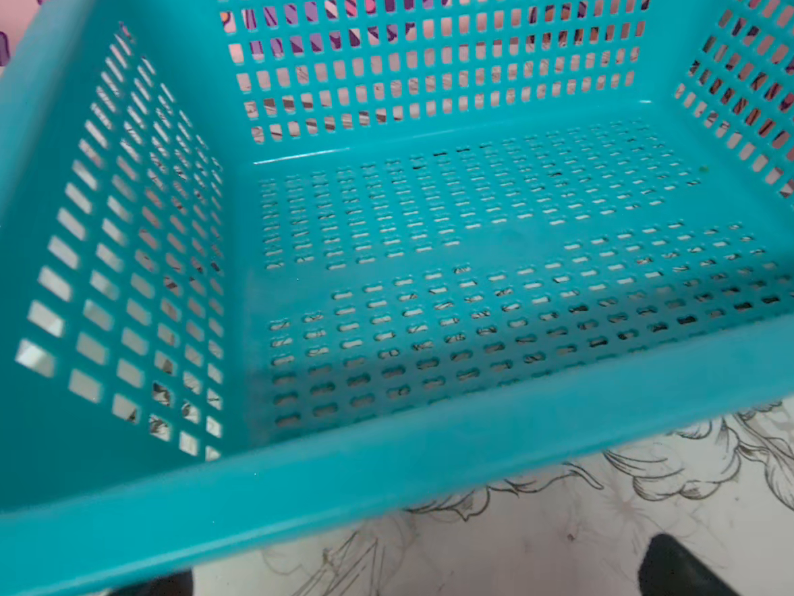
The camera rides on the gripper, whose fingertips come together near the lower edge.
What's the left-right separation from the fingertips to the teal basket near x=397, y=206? Left: 1.2 cm.
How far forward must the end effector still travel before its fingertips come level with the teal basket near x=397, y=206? About 19.1 cm.
